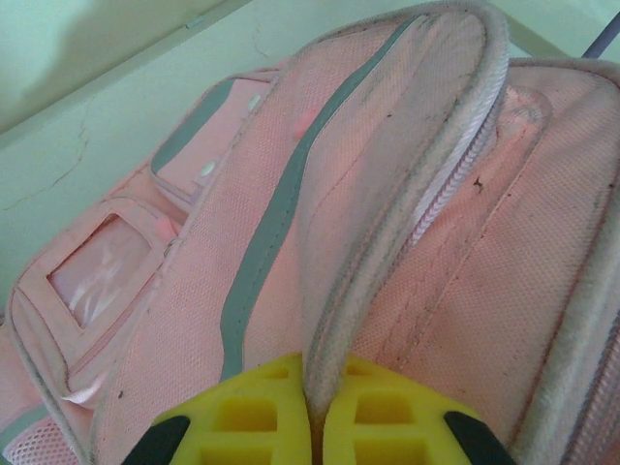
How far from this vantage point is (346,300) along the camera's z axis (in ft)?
0.233

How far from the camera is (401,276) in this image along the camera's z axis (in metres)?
0.097

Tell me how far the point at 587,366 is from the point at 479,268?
1.21 inches

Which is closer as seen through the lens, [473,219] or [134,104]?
[473,219]

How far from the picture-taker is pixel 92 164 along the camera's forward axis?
384 mm

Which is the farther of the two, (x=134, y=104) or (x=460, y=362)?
(x=134, y=104)

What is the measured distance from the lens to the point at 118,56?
43.9 cm

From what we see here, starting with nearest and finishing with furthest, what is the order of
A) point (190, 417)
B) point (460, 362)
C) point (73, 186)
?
point (190, 417) → point (460, 362) → point (73, 186)

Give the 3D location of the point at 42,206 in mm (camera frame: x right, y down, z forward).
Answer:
(-260, -24, 365)

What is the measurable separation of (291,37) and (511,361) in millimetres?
462

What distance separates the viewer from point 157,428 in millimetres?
60

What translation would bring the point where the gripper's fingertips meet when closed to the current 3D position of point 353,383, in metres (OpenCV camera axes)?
(0.007, -0.005, -0.020)

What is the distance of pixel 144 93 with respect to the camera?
1.371 feet

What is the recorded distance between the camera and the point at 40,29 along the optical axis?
1.201ft

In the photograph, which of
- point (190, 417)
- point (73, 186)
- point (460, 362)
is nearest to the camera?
point (190, 417)

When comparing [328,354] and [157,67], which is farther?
[157,67]

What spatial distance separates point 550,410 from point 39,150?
18.52 inches

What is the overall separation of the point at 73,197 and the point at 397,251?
1.275ft

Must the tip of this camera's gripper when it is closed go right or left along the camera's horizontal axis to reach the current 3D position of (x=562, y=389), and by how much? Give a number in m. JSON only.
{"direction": "right", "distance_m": 0.047}

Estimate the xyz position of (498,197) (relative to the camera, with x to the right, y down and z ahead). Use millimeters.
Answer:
(51, -9, 103)

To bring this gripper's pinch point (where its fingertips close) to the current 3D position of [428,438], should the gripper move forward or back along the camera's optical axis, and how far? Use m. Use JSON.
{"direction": "back", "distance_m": 0.036}

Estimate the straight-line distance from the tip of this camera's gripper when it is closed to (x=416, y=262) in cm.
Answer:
3.8

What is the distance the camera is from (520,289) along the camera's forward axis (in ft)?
0.289

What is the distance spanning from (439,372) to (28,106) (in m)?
0.489

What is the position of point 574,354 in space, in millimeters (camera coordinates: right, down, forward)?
(51, 24, 73)

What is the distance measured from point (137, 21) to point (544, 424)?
0.511 m

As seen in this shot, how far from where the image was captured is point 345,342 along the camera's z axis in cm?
7.0
